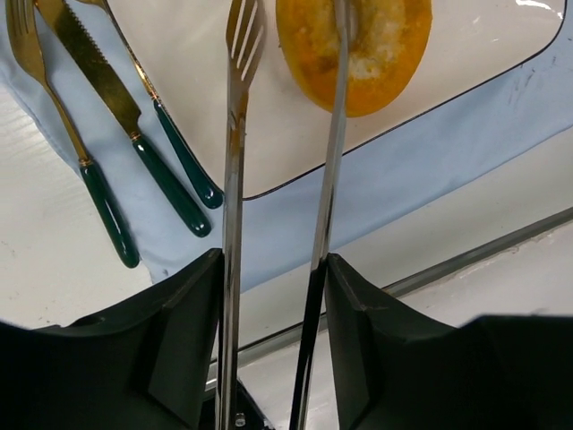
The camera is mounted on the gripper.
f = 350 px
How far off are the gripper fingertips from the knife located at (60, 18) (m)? 0.183 m
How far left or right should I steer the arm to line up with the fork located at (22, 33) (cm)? 14.2 cm to the left
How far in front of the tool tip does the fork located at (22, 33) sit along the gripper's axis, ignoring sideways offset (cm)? 11.9 cm
